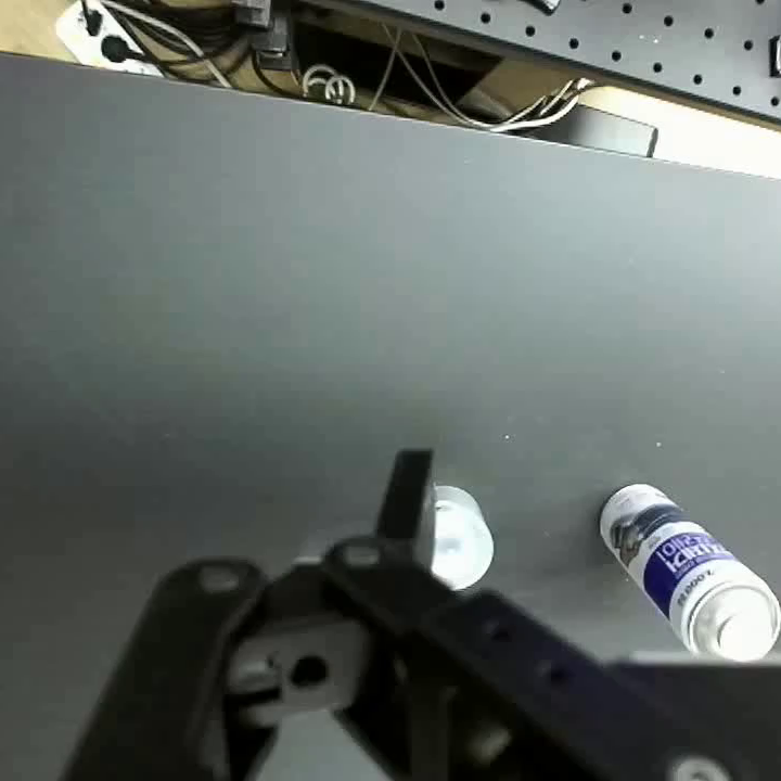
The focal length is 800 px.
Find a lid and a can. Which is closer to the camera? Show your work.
Lid: at (461, 540), depth ~ 54.0 cm
Can: at (688, 576), depth ~ 48.9 cm
Depths: 48.9 < 54.0
Answer: can
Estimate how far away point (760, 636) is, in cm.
46.7
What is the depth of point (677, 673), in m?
0.093
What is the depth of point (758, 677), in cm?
9.4
